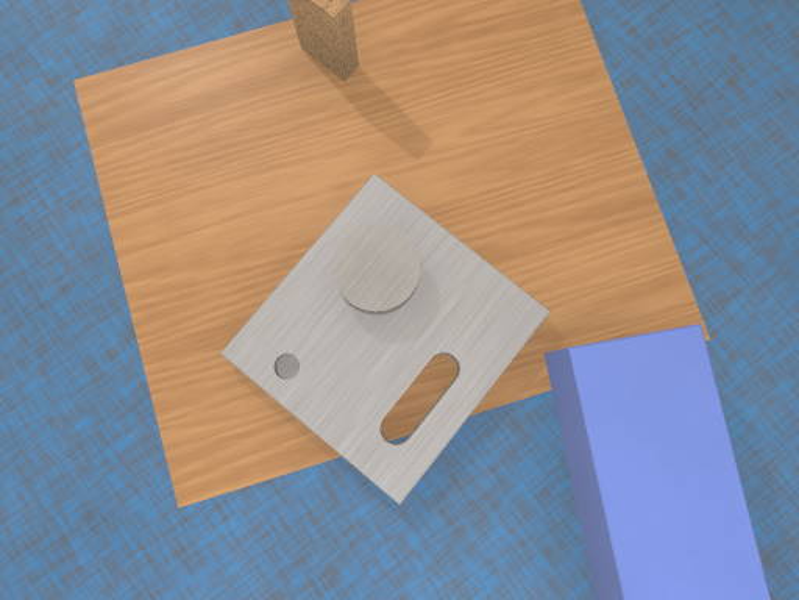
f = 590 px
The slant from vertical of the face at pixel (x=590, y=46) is 88 degrees.
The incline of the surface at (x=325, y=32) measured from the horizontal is 90 degrees.
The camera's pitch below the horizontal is 82 degrees.
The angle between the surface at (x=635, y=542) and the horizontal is 0 degrees.
